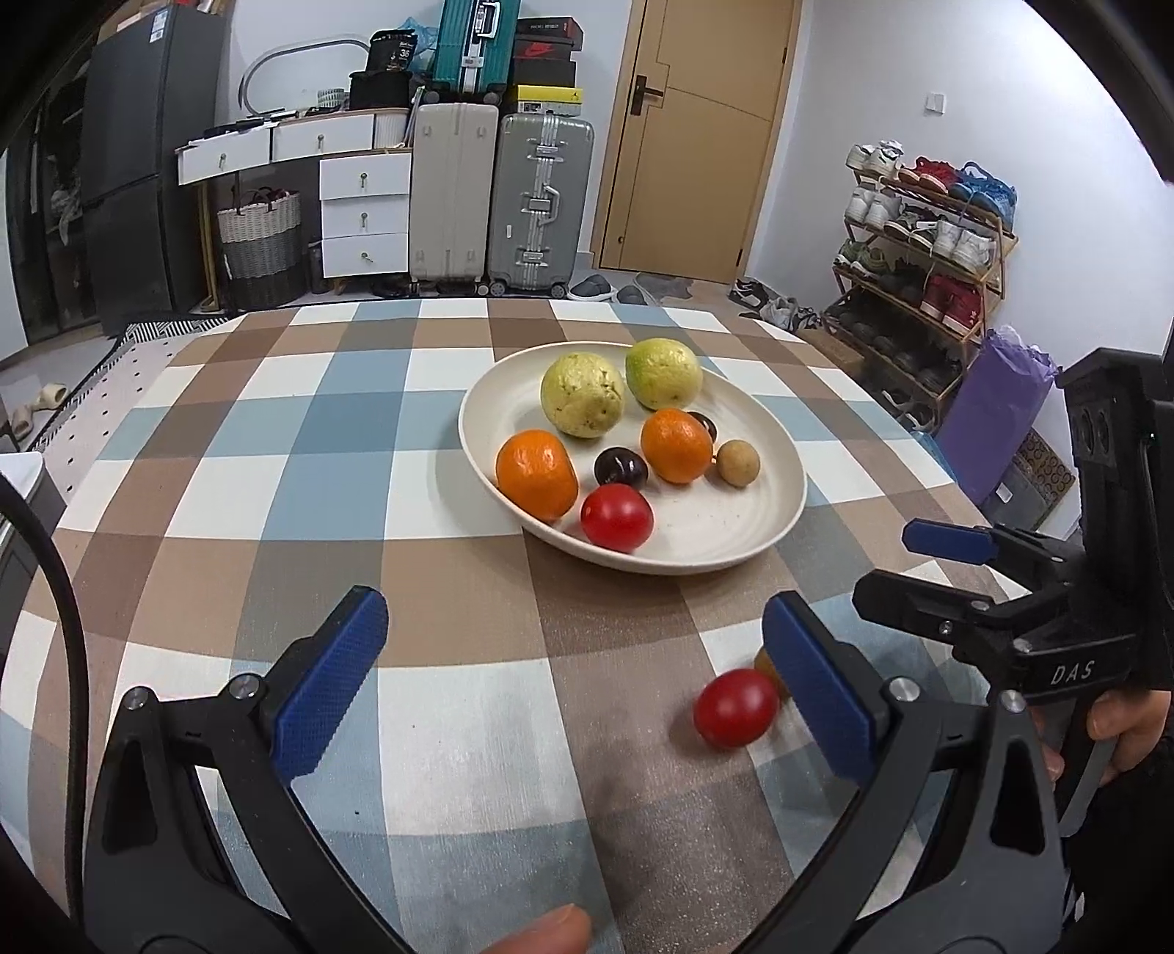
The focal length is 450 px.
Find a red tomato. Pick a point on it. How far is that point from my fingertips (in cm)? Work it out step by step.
Where the fingertips would meet: at (573, 578), depth ≈ 13.1 cm
Red tomato: at (617, 518), depth ≈ 21.1 cm
Forward = object depth − fingertip depth = 21.1 − 13.1 = 8.0 cm
Right of the fingertips ≈ 2.0 cm
Down from the fingertips ≈ -0.8 cm
Straight-line distance = √(forward² + right² + down²) = √(8.0² + 2.0² + (-0.8)²) = 8.3 cm
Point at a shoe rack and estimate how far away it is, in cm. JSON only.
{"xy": [925, 243], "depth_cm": 110.9}
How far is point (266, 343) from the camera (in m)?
0.36
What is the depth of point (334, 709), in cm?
7.3
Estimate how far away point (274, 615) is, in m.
0.17
